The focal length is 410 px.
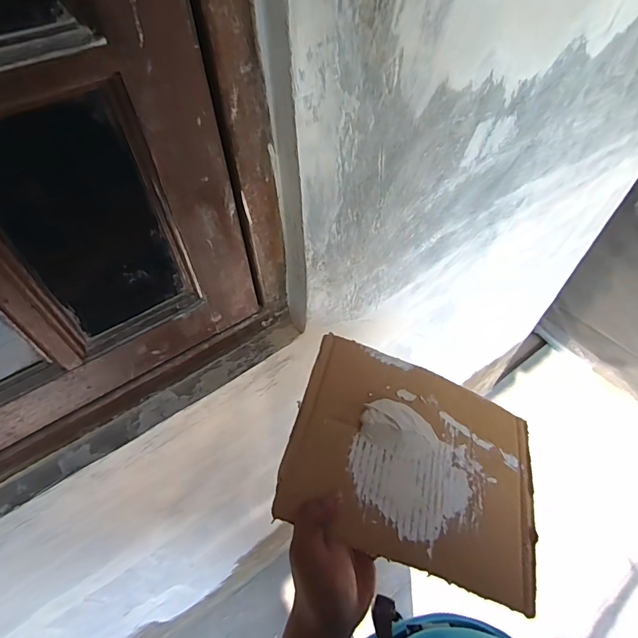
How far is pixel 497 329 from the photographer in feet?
3.904

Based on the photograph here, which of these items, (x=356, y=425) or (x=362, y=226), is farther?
(x=362, y=226)

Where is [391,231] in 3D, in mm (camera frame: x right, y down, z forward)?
(83, -100, 472)

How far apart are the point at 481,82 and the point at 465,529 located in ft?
1.345

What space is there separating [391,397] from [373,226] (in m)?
0.181

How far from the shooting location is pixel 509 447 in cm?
42.4

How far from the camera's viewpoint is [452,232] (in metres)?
0.559

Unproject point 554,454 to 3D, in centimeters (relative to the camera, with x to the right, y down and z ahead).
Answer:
(89.7, 51.6, 157.9)

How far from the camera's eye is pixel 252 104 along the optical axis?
0.304 m

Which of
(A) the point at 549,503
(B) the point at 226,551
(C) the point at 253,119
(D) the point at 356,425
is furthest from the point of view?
(A) the point at 549,503

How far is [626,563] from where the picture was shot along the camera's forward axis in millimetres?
1325

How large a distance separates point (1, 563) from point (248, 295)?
383 mm

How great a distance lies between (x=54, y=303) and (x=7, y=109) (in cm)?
14.8

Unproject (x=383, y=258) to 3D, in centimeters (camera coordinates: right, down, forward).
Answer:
(7.8, -7.3, 50.0)

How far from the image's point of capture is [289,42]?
262 millimetres

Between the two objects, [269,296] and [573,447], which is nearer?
[269,296]

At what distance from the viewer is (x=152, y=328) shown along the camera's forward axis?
39.9 centimetres

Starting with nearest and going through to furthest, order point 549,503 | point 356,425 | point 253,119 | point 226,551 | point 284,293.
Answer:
point 253,119, point 356,425, point 284,293, point 226,551, point 549,503

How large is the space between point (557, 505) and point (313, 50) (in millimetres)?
1720

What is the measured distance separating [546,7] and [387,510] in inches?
18.67

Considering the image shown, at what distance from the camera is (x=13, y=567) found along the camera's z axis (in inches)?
18.07

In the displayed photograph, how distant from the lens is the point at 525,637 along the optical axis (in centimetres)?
130.2
